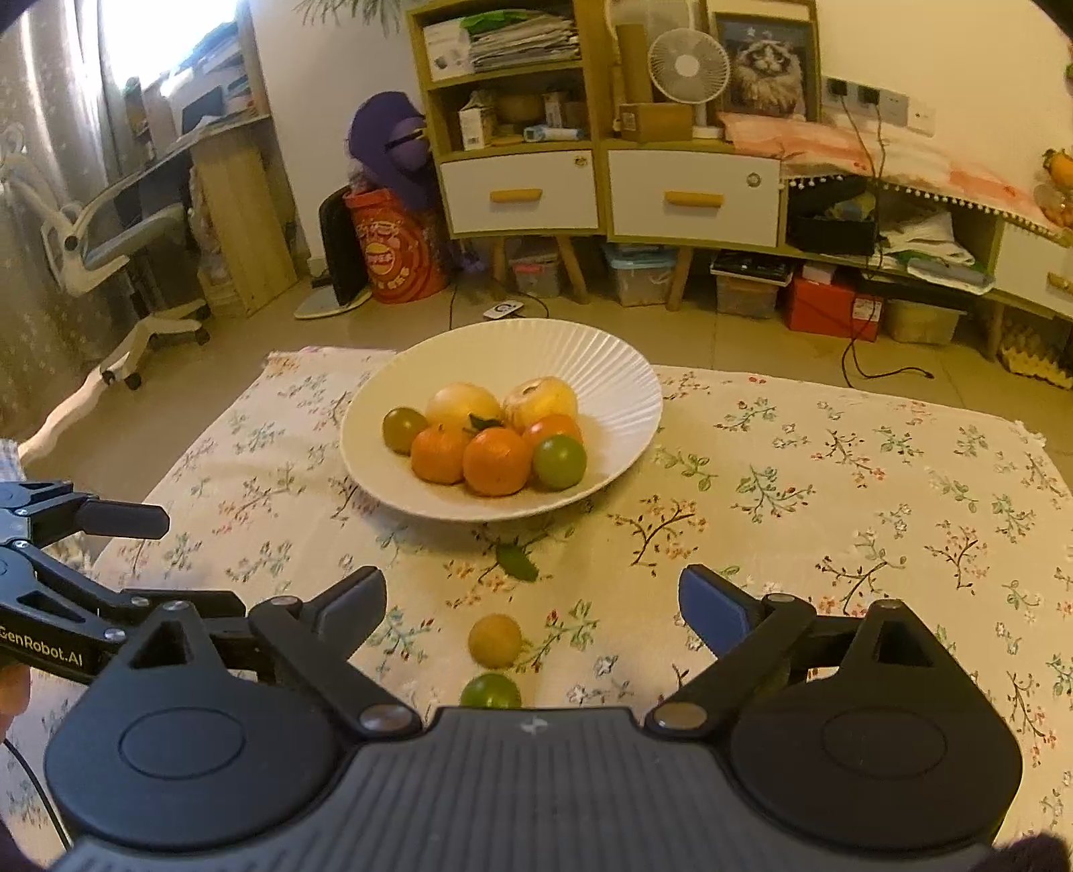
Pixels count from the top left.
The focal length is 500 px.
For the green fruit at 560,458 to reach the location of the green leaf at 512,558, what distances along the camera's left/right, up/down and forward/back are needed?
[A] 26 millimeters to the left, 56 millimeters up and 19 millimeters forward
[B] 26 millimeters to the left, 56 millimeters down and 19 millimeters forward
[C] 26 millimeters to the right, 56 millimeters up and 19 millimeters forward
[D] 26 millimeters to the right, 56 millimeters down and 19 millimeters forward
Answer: [B] 26 millimeters to the left, 56 millimeters down and 19 millimeters forward
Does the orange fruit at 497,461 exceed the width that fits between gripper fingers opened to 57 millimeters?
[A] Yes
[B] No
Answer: [B] No
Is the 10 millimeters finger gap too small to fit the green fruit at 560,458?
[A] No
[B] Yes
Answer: [B] Yes
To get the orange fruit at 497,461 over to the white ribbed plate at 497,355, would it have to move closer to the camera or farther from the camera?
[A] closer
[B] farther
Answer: [B] farther
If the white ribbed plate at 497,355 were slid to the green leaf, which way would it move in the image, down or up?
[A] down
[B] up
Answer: [A] down
